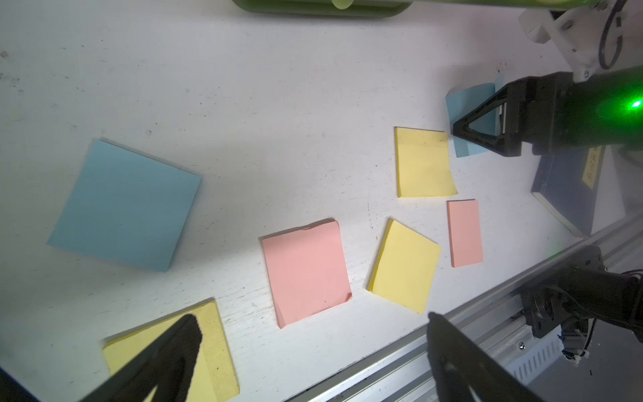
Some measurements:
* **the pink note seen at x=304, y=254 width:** 76 mm
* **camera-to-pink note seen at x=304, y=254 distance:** 215 mm
